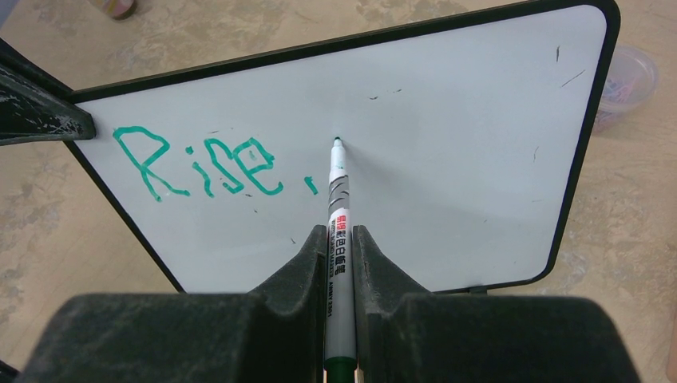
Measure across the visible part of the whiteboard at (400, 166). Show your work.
Actual size: about 29.3 cm
Edges: (129, 218), (589, 130)
Size in the image = sqrt((589 - 129)^2 + (218 - 130)^2) = 468 px
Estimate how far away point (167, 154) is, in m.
0.20
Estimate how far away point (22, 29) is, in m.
0.47
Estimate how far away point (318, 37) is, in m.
0.40
